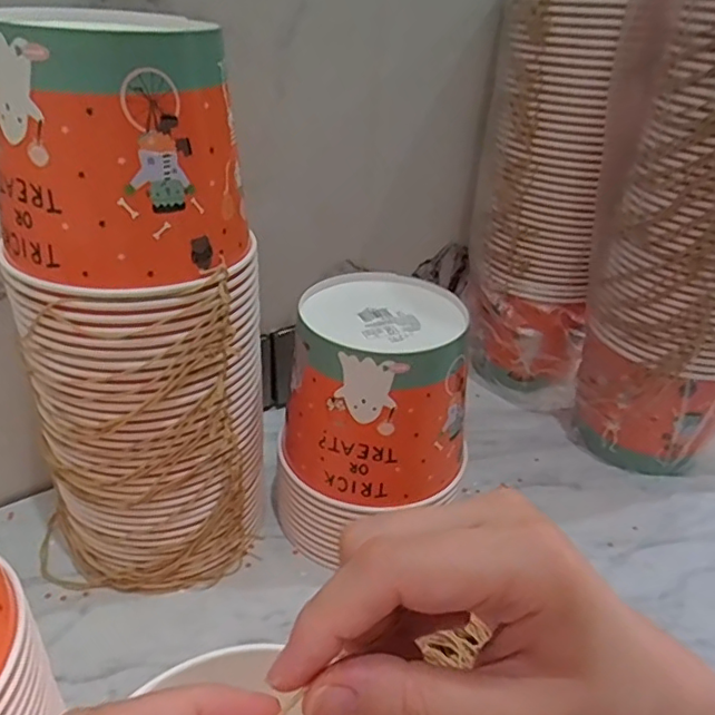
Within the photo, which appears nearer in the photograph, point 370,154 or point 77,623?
point 77,623

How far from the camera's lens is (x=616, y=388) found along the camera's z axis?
618mm

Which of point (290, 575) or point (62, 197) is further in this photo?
point (290, 575)

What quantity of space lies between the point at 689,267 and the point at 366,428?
0.308 meters

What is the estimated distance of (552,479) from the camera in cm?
63.7

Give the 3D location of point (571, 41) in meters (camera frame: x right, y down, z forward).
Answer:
(0.195, -0.286, 0.577)

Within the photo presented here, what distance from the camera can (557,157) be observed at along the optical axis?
2.026 ft

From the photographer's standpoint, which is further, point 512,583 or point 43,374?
point 43,374

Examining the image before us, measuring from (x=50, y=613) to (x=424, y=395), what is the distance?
0.327 m

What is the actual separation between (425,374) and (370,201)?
298 millimetres

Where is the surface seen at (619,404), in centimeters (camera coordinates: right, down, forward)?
(25.9, 4.7, 61.8)

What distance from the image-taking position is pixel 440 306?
1.637 feet

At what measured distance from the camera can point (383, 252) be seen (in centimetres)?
71.3

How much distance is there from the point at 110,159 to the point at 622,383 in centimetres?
49.6

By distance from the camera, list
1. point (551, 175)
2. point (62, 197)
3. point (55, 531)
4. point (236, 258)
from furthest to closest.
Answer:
point (551, 175) > point (55, 531) > point (236, 258) > point (62, 197)

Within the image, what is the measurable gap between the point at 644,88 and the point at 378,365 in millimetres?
346

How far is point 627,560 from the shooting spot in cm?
54.8

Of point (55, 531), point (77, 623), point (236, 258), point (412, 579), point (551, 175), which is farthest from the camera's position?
point (551, 175)

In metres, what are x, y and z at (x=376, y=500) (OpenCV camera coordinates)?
(0.015, 0.110, 0.480)

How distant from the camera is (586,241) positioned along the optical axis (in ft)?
2.090

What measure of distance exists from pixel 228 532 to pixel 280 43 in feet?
1.381

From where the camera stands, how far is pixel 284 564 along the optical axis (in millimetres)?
524

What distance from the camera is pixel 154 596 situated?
1.602ft
